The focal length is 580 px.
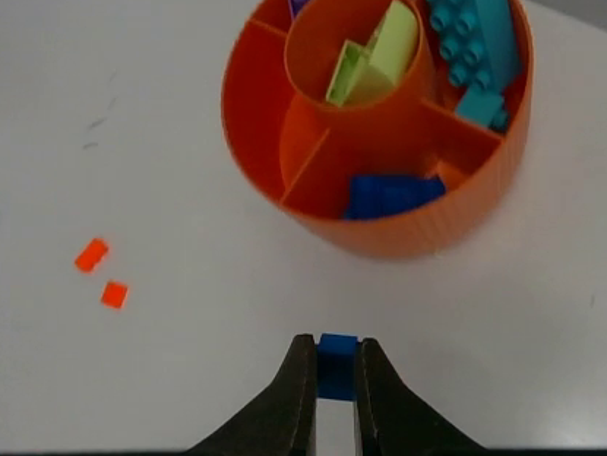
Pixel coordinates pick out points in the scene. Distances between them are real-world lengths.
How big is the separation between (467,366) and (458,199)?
0.11m

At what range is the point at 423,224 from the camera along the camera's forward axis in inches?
10.15

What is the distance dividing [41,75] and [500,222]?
0.38m

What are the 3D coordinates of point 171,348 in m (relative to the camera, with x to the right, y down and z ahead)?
(-0.084, 0.078, 0.373)

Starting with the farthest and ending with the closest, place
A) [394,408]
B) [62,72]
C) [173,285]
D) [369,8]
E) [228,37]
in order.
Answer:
[62,72], [228,37], [173,285], [369,8], [394,408]

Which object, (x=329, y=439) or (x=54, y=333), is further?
(x=54, y=333)

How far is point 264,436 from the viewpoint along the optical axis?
0.273 ft

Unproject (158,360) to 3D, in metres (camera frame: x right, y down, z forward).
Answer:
(-0.093, 0.086, 0.374)

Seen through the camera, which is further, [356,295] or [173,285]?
[173,285]

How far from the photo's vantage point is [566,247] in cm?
30.5

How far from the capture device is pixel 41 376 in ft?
1.32

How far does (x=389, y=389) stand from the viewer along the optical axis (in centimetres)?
10.4

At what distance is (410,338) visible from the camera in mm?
321

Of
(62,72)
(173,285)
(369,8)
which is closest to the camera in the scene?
(369,8)

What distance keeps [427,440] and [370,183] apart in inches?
8.93

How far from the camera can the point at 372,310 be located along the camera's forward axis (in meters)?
0.33

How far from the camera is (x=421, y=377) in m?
0.31

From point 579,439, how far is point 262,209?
229 mm

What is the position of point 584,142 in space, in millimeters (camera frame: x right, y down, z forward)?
(159, -49, 317)

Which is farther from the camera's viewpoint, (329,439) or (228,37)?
(228,37)

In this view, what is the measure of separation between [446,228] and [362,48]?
95 mm

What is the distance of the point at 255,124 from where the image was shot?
1.062 feet

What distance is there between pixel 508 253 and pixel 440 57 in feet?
0.37
